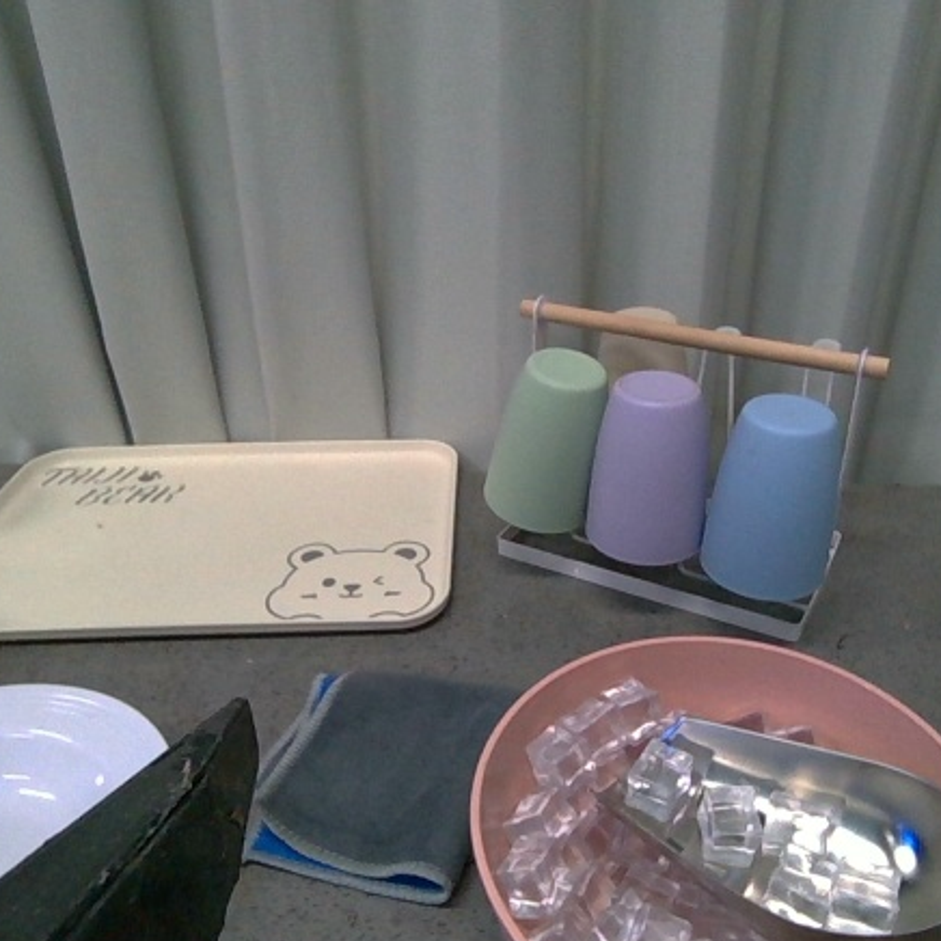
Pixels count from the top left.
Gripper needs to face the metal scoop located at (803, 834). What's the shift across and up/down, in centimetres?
right: 10.1 centimetres and down: 19.8 centimetres
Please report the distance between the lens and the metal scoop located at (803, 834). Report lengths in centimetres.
33.0 centimetres
